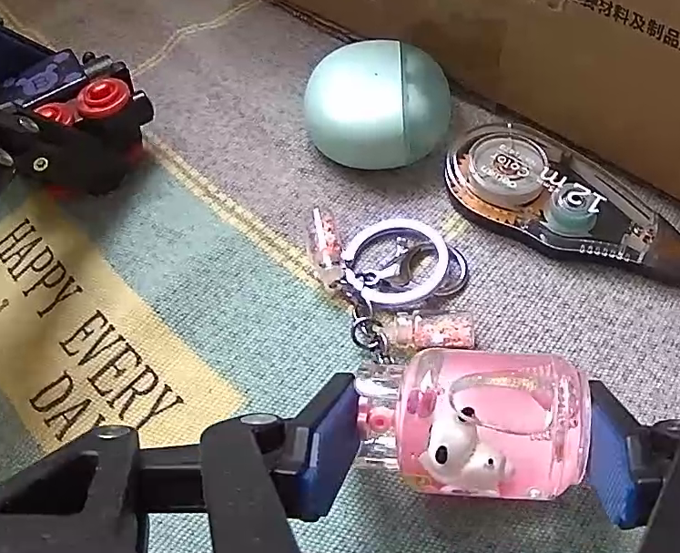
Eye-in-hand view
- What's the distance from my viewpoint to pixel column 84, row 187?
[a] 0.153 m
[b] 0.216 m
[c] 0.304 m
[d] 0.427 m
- [b]
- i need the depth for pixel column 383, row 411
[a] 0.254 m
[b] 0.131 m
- [b]
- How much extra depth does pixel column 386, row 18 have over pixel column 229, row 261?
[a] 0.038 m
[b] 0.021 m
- [a]
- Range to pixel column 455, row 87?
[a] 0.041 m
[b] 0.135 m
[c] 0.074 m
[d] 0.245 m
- [d]
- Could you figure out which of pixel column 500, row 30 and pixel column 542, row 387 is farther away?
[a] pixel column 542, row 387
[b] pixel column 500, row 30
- [b]
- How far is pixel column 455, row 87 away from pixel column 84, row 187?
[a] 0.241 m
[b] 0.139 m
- [b]
